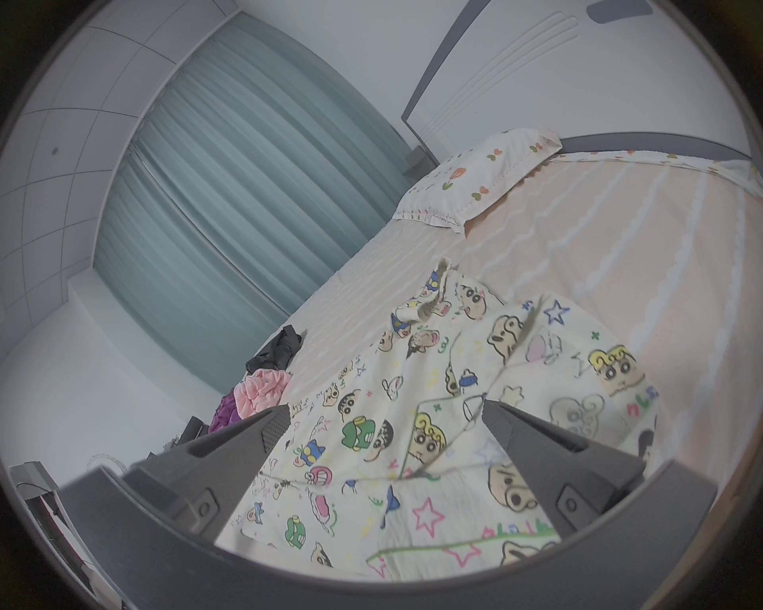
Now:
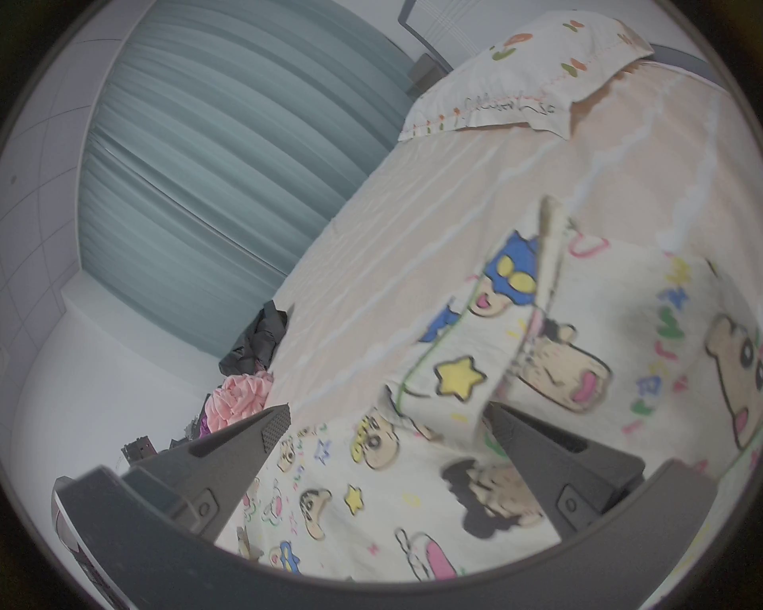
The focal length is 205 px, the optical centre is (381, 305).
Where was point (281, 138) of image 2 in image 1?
[302, 199]
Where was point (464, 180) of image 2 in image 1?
[419, 258]
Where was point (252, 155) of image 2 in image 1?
[276, 209]
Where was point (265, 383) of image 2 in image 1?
[286, 376]
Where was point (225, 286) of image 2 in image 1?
[231, 315]
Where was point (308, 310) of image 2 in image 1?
[323, 330]
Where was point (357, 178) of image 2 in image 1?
[358, 239]
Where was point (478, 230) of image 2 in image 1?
[417, 283]
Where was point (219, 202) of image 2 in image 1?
[241, 242]
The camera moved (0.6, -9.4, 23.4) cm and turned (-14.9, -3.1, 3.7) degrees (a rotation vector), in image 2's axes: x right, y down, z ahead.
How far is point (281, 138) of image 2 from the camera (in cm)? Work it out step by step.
Same point in image 1: (302, 199)
Lens distortion: too large to triangulate
Depth ≈ 93.0 cm
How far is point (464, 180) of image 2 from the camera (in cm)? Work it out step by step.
Same point in image 1: (419, 258)
Lens distortion: too large to triangulate
Depth ≈ 22.3 cm
